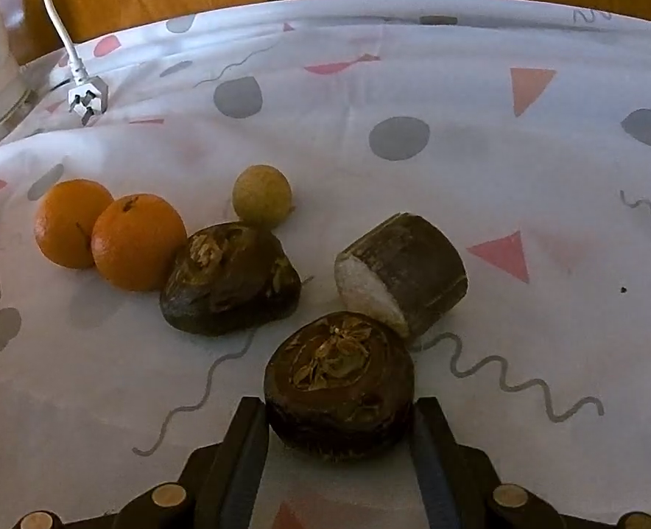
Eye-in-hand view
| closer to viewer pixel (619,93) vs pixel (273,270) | pixel (273,270) |
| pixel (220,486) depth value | 79 mm |
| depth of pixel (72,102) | 305 mm |
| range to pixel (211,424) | 129 mm |
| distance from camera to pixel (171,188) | 214 mm |
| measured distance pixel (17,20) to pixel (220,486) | 584 mm |
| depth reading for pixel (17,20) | 395 mm |
